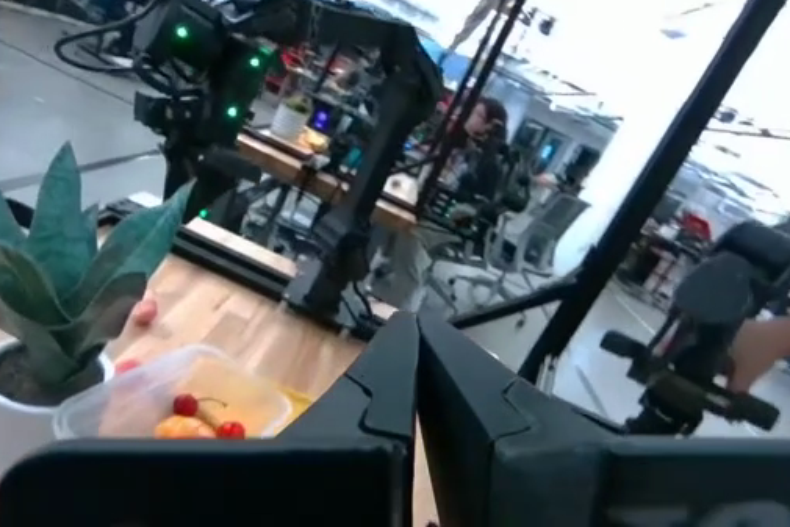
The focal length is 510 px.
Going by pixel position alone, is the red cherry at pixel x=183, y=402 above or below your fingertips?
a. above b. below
b

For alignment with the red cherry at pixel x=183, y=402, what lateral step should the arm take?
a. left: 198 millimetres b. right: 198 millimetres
a

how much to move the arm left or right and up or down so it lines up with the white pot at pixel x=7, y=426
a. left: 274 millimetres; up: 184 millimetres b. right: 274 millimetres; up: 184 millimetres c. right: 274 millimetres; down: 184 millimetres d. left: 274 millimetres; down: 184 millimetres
d

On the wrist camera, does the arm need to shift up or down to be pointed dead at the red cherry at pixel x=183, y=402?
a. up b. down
b

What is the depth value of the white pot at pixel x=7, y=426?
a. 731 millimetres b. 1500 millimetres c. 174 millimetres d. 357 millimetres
d

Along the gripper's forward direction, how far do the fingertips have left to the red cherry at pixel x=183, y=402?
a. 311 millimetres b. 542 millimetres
a

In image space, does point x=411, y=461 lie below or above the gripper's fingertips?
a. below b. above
a

